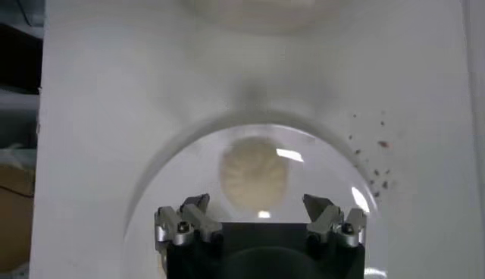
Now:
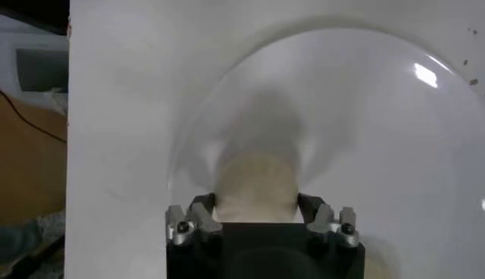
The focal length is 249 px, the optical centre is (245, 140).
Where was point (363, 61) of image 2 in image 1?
[275, 143]
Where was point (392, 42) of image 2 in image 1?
[293, 130]
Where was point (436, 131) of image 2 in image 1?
[335, 191]
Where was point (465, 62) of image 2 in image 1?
[350, 137]
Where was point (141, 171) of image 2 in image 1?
[100, 242]
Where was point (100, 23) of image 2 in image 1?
[66, 121]
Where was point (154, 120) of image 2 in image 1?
[112, 198]
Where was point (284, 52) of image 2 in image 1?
[214, 141]
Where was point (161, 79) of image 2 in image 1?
[117, 163]
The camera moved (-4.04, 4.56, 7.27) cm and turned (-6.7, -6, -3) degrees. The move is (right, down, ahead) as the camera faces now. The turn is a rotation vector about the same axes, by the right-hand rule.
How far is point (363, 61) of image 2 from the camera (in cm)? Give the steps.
Same point in image 1: (275, 143)
Lens distortion: small
Corrected for the turn = (275, 143) rotated by (6.7, 6, 3) degrees = (303, 116)
Shift in x = 303 − 363 = -60 px
Pixels from centre = 303 − 245 = 58 px
Depth = (focal length × move right − pixels from centre × move ahead) ÷ shift = (249 × (-4.04) − 58 × 7.27) ÷ (-60) = (-1005.96 − 421.66) ÷ (-60) = -1427.62 ÷ (-60) = 23.8 cm
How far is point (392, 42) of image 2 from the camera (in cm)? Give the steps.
Same point in image 1: (293, 130)
Lens distortion: small
Corrected for the turn = (293, 130) rotated by (6.7, 6, 3) degrees = (323, 103)
Shift in x = 323 − 392 = -69 px
Pixels from centre = 323 − 245 = 78 px
Depth = (focal length × move right − pixels from centre × move ahead) ÷ shift = (249 × (-4.04) − 78 × 7.27) ÷ (-69) = (-1005.96 − 567.06) ÷ (-69) = -1573.02 ÷ (-69) = 22.8 cm
